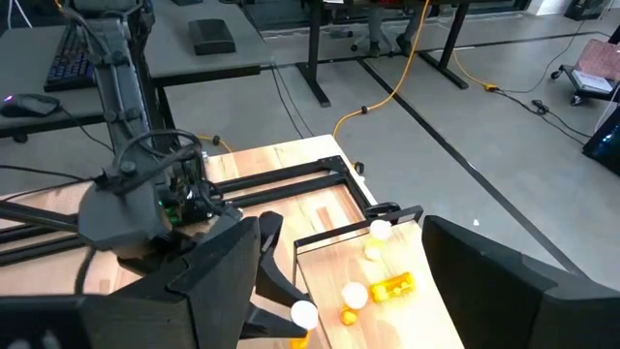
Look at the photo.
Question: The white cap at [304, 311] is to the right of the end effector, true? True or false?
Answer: False

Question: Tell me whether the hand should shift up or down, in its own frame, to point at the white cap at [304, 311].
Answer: Down

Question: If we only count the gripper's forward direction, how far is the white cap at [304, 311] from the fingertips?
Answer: 148 millimetres

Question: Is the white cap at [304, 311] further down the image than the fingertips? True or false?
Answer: True

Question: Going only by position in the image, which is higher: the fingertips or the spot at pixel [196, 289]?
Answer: The fingertips

